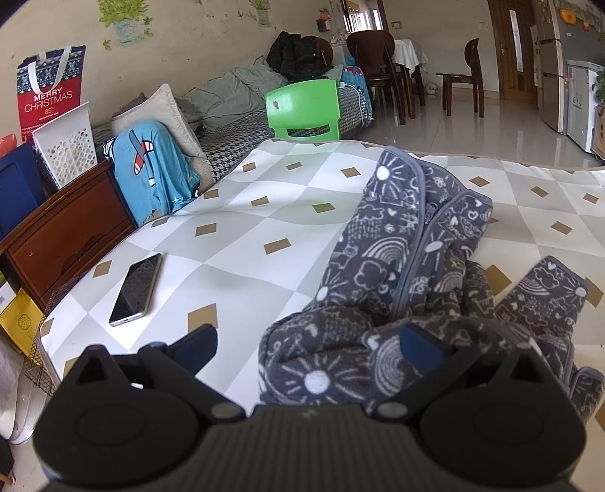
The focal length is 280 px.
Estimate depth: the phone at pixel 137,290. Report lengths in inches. 15.7 inches
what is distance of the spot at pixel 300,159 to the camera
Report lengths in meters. 0.827 meters
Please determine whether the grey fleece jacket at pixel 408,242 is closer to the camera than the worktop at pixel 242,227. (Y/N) Y
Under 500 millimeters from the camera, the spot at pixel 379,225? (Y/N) Y
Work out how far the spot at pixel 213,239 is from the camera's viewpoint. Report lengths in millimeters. 508 millimeters
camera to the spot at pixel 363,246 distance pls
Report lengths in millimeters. 291 millimeters
